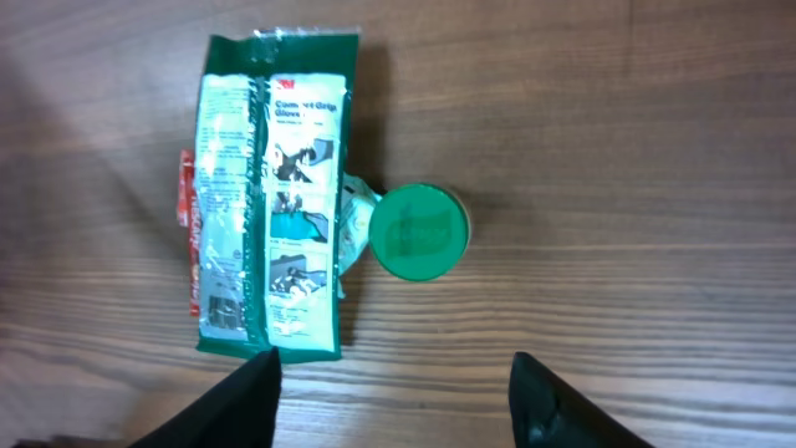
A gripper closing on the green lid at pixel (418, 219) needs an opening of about 6.4 cm.
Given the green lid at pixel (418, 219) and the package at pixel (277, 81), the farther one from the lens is the package.
